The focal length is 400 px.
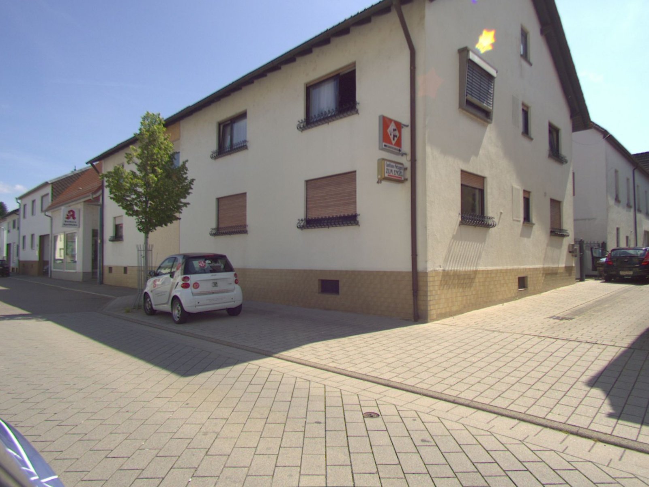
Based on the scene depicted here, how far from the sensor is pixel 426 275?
28.3 feet

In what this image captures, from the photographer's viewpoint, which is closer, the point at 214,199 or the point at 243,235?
the point at 243,235

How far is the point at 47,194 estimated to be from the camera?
112ft

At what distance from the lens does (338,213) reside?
10.7 m

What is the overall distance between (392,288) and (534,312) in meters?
3.36

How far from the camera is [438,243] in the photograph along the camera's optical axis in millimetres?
8855

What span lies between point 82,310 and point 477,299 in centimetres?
1081

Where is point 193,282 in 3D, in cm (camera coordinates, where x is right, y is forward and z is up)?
(-292, 914, -84)

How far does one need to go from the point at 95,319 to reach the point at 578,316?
10935 millimetres

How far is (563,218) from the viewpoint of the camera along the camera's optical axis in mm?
15306

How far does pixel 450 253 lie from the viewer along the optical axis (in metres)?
9.18

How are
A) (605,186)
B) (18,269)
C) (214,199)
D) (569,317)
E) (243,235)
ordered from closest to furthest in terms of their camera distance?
(569,317), (243,235), (214,199), (605,186), (18,269)

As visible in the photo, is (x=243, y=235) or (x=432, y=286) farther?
(x=243, y=235)

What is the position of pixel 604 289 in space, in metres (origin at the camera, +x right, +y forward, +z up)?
(9.52, 13.43, -1.52)

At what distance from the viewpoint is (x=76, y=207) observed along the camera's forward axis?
27732 mm

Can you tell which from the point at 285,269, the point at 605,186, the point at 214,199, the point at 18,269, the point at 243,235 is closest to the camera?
the point at 285,269

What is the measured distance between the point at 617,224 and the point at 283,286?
770 inches

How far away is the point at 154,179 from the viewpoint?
36.8 ft

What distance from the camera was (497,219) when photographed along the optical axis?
35.9 feet

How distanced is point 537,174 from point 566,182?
3288 mm

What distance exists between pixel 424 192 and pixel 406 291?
2.15 m

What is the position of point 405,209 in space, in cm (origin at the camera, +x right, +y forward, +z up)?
(183, 903, 74)
